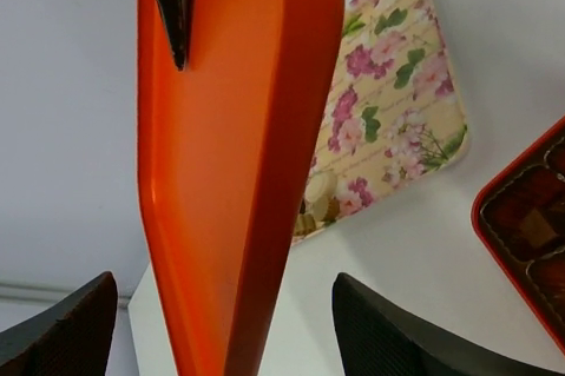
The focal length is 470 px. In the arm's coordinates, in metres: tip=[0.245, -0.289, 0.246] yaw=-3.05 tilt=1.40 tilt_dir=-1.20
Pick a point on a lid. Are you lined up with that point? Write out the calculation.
Lid: pixel (229, 126)
Going straight down, the gripper lands at: (557, 337)
Error right in the picture ≈ 0.016 m (measured in the arm's xy plane; from this camera angle, the point appears left of the landing spot)
Error up in the picture ≈ 0.049 m
Picture right, in the arm's axes = (cos(yaw), sin(yaw)) = (cos(-3.05), sin(-3.05)) = (-0.996, -0.091)
Picture up, in the arm's axes = (-sin(yaw), cos(yaw)) = (0.091, -0.996)
Move = error right · picture right + error up · picture up = 0.016 · (-0.996, -0.091) + 0.049 · (0.091, -0.996) = (-0.011, -0.050) m
New position = tip + move = (0.245, -0.289) + (-0.011, -0.050) = (0.234, -0.339) m
Length of the move = √((-0.011)² + (-0.050)²) = 0.051 m
Lined up (within 0.02 m)? 0.051 ≥ 0.02, so no
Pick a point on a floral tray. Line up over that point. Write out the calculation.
Floral tray: pixel (394, 126)
Going straight down, the gripper lands at: (557, 337)
Error right in the picture ≈ -0.082 m
Error up in the picture ≈ 0.186 m
Picture right, in the arm's axes = (cos(yaw), sin(yaw)) = (cos(-3.05), sin(-3.05)) = (-0.996, -0.091)
Picture up, in the arm's axes = (-sin(yaw), cos(yaw)) = (0.091, -0.996)
Move = error right · picture right + error up · picture up = -0.082 · (-0.996, -0.091) + 0.186 · (0.091, -0.996) = (0.099, -0.178) m
New position = tip + move = (0.245, -0.289) + (0.099, -0.178) = (0.344, -0.467) m
Length of the move = √(0.099² + (-0.178)²) = 0.204 m
Lined up already (within 0.02 m)? 0.204 ≥ 0.02, so no
